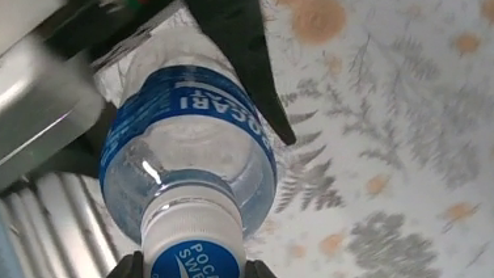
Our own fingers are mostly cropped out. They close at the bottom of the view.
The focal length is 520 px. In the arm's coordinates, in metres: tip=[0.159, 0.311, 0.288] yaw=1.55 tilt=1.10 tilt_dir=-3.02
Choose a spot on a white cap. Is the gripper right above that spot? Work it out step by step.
White cap: pixel (193, 236)
Spot straight below the gripper: (197, 267)
Gap right in the picture ≈ 0.004 m
Gap up in the picture ≈ 0.007 m
Picture right, in the arm's axes = (cos(yaw), sin(yaw)) = (cos(1.55), sin(1.55)) = (0.021, 1.000)
Picture up, in the arm's axes = (-sin(yaw), cos(yaw)) = (-1.000, 0.021)
Move = gap right * picture right + gap up * picture up = 0.004 * (0.021, 1.000) + 0.007 * (-1.000, 0.021) = (-0.007, 0.004) m
New position = tip + move = (0.159, 0.311) + (-0.007, 0.004) = (0.152, 0.315) m
Length of the move = sqrt((-0.007)^2 + 0.004^2) = 0.008 m
Lined up (within 0.02 m)? 0.008 < 0.02, so yes
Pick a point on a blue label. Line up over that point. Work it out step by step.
Blue label: pixel (195, 274)
Spot straight below the gripper: (197, 267)
Gap right in the picture ≈ 0.003 m
Gap up in the picture ≈ -0.003 m
Picture right, in the arm's axes = (cos(yaw), sin(yaw)) = (cos(1.55), sin(1.55)) = (0.021, 1.000)
Picture up, in the arm's axes = (-sin(yaw), cos(yaw)) = (-1.000, 0.021)
Move = gap right * picture right + gap up * picture up = 0.003 * (0.021, 1.000) + (-0.003) * (-1.000, 0.021) = (0.003, 0.003) m
New position = tip + move = (0.159, 0.311) + (0.003, 0.003) = (0.162, 0.314) m
Length of the move = sqrt(0.003^2 + 0.003^2) = 0.004 m
Already lined up (within 0.02 m)? 0.004 < 0.02, so yes
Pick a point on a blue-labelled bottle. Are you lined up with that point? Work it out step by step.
Blue-labelled bottle: pixel (188, 176)
Spot straight below the gripper: (197, 267)
Gap right in the picture ≈ -0.004 m
Gap up in the picture ≈ 0.028 m
Picture right, in the arm's axes = (cos(yaw), sin(yaw)) = (cos(1.55), sin(1.55)) = (0.021, 1.000)
Picture up, in the arm's axes = (-sin(yaw), cos(yaw)) = (-1.000, 0.021)
Move = gap right * picture right + gap up * picture up = -0.004 * (0.021, 1.000) + 0.028 * (-1.000, 0.021) = (-0.028, -0.003) m
New position = tip + move = (0.159, 0.311) + (-0.028, -0.003) = (0.131, 0.308) m
Length of the move = sqrt((-0.028)^2 + (-0.003)^2) = 0.028 m
Lined up (within 0.02 m)? 0.028 >= 0.02, so no
